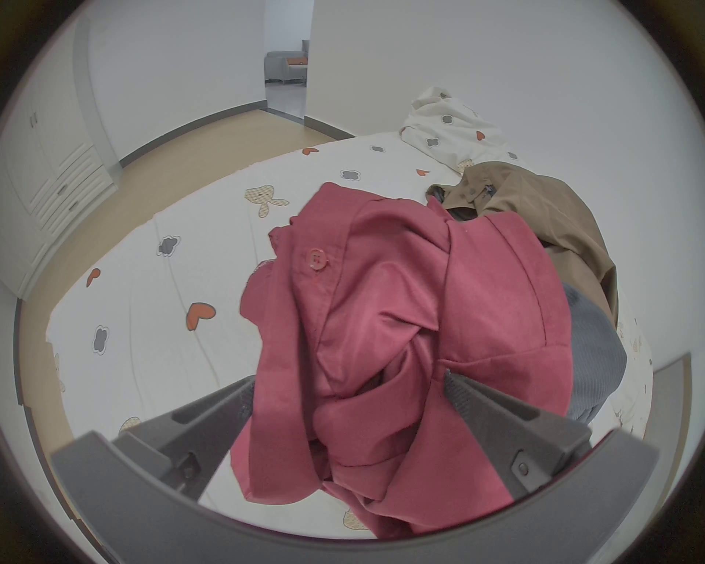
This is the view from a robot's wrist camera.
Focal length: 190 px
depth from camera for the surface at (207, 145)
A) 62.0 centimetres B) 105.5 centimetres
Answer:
B) 105.5 centimetres
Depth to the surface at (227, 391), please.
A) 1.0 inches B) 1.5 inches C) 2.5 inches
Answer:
C) 2.5 inches
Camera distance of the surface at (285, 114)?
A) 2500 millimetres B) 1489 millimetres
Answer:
B) 1489 millimetres
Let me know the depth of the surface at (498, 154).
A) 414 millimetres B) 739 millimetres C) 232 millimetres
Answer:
A) 414 millimetres
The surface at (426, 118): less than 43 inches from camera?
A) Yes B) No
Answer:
A) Yes
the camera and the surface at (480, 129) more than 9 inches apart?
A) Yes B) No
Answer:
A) Yes
